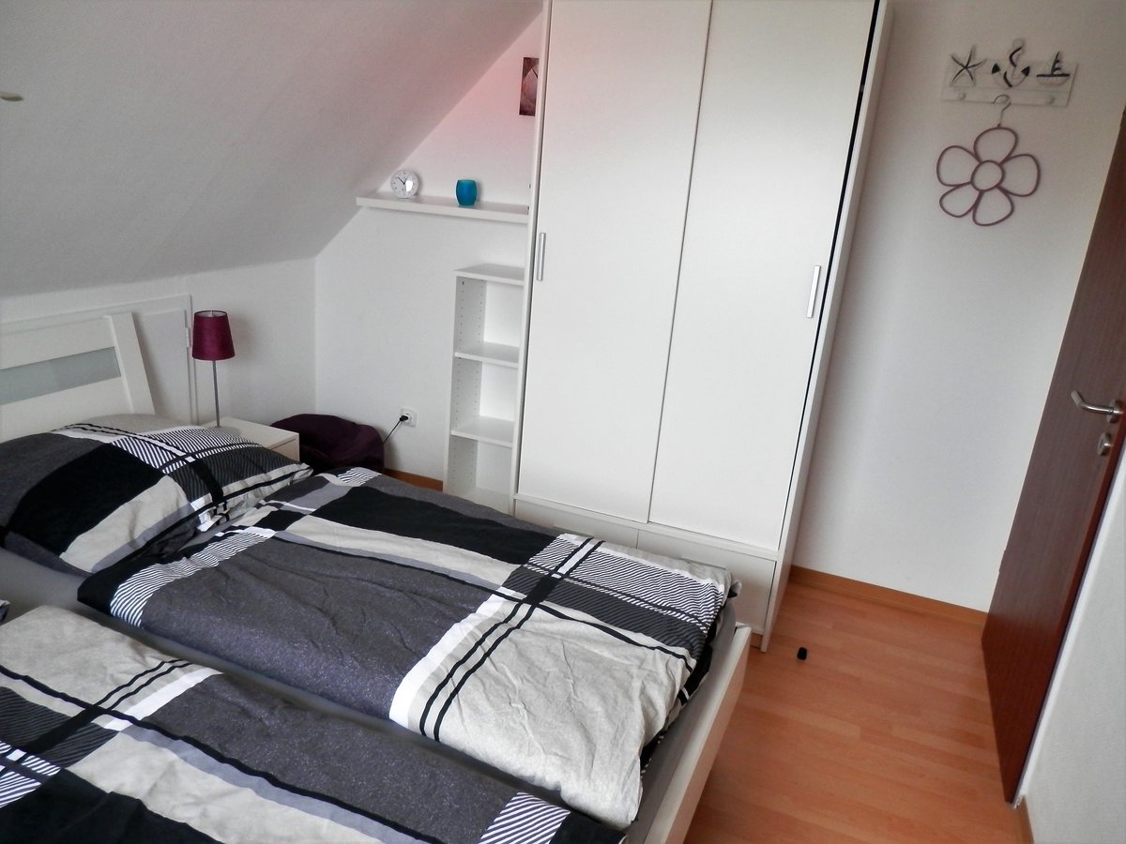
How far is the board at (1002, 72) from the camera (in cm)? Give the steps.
Edge pixels: (947, 67), (1075, 75)
True size ≈ 39.5 cm
Size in pixels = √((1075 - 947)² + (75 - 67)²) = 128 px
Focal length ≈ 810 px
Distance from the camera = focal length × true size / size in pixels = 810 × 39.5 / 128 = 250.0 cm
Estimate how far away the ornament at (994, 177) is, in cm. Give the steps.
Edge pixels: (938, 204), (1019, 139)
True size ≈ 33.1 cm
Size in pixels = √((1019 - 938)² + (204 - 139)²) = 104 px
Distance from the camera = focal length × true size / size in pixels = 810 × 33.1 / 104 = 257.8 cm
